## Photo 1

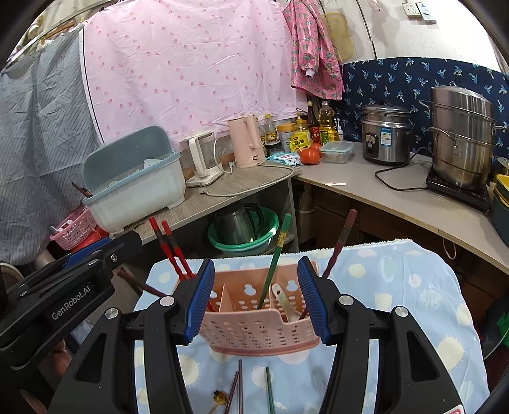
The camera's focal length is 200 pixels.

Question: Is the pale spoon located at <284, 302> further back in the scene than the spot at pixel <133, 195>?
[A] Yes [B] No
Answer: [B] No

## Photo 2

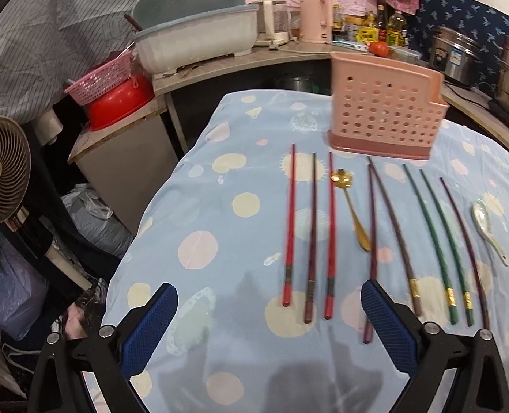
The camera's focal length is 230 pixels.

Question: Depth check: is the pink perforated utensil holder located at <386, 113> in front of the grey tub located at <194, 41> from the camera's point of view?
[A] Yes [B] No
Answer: [A] Yes

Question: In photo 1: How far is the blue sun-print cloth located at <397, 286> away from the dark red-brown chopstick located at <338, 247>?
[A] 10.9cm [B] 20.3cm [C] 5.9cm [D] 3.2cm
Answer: [B] 20.3cm

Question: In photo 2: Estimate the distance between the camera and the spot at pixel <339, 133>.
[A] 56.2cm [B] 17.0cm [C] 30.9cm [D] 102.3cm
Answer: [C] 30.9cm

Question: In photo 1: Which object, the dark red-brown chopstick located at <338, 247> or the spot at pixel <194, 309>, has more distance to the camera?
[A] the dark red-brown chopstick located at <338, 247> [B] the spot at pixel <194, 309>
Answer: [A] the dark red-brown chopstick located at <338, 247>

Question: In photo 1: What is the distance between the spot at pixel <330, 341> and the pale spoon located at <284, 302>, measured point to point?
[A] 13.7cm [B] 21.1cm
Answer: [B] 21.1cm

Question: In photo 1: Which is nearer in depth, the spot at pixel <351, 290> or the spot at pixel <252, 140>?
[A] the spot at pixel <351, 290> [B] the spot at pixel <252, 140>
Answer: [A] the spot at pixel <351, 290>

